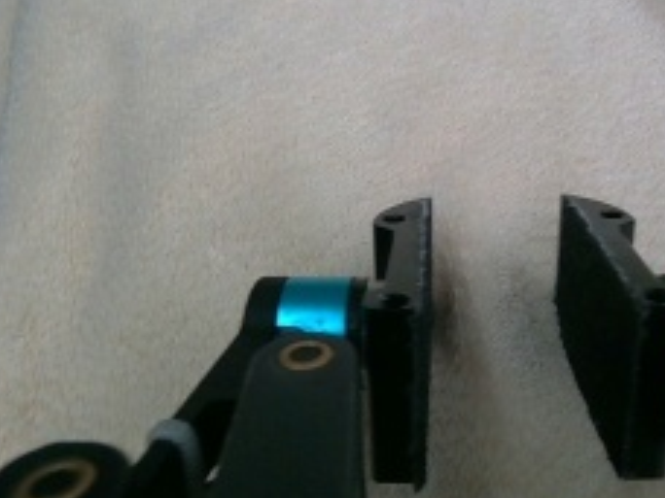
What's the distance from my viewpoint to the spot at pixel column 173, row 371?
The camera sees the spot at pixel column 173, row 371 at a depth of 5 in.
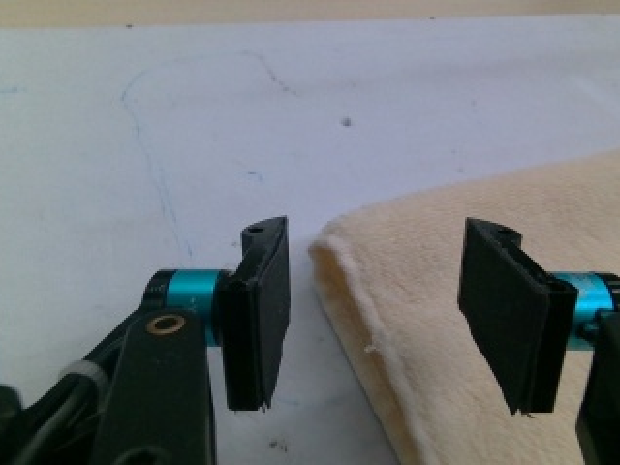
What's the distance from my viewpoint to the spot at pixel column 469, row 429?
The camera sees the spot at pixel column 469, row 429 at a depth of 5 in.
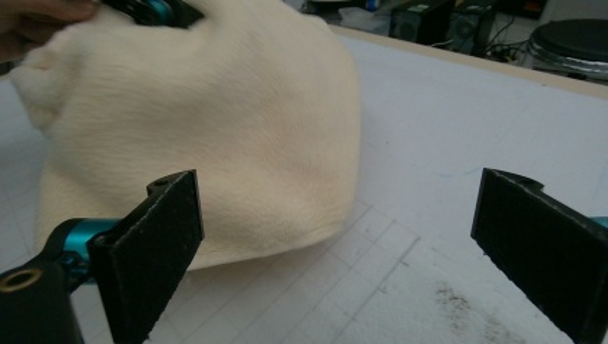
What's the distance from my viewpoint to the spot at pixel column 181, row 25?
The camera sees the spot at pixel column 181, row 25 at a depth of 7 in.
